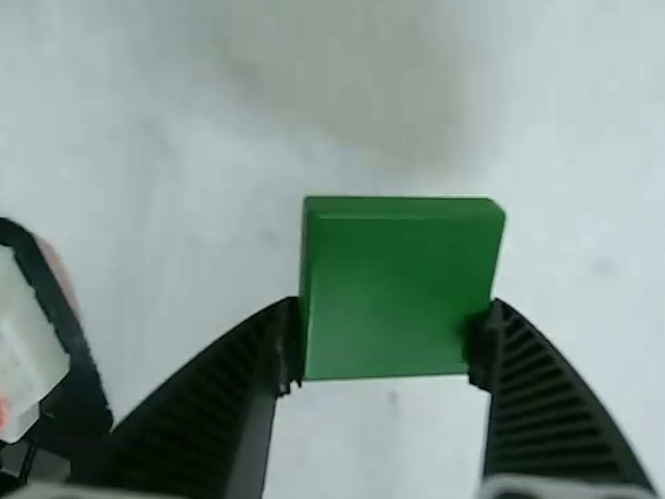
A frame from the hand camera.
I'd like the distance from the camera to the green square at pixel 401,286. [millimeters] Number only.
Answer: 122
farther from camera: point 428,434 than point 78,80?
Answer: Yes.
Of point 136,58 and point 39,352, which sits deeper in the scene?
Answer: point 39,352
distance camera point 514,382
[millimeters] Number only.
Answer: 103
